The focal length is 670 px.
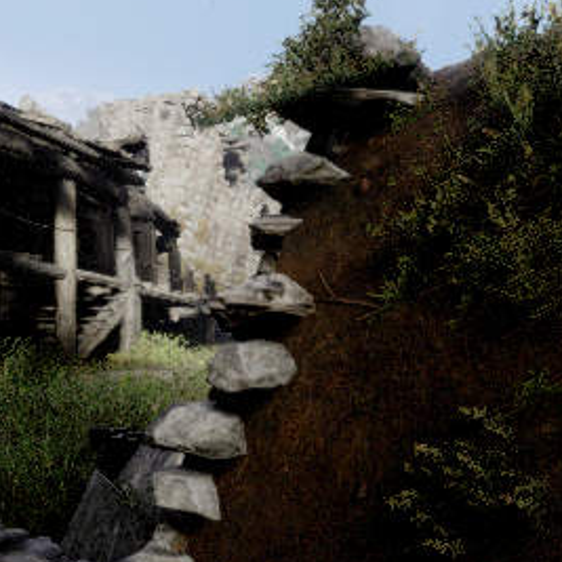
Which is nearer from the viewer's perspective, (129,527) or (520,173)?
(520,173)

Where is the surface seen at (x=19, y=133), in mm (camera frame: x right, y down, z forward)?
(-5450, -2933, 14702)

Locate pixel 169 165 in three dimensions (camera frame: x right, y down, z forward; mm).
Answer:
(-4839, -4720, 30335)

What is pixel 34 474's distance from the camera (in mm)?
4463

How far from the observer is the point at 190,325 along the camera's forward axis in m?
23.7

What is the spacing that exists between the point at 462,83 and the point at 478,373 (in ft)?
4.13

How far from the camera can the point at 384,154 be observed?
251cm

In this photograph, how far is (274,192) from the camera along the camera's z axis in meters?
2.69

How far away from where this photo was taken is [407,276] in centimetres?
230

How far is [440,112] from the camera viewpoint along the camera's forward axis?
2.58 meters

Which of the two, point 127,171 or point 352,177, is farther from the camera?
point 127,171

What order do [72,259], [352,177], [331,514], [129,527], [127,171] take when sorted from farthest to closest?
1. [127,171]
2. [72,259]
3. [129,527]
4. [352,177]
5. [331,514]

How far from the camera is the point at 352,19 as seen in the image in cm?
259

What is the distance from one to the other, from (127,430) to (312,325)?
4.75 meters

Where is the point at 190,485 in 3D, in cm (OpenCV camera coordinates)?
(-34, 77, 243)

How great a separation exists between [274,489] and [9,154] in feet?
40.2

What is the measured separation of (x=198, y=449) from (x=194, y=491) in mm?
170

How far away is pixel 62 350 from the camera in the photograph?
14.1 m

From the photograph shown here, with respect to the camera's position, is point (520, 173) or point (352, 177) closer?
point (520, 173)

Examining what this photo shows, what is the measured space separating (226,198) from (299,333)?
29994 millimetres

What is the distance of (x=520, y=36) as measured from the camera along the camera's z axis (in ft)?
8.21

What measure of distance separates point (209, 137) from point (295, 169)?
29.2 meters

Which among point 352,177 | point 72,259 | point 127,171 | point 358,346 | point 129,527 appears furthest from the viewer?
point 127,171
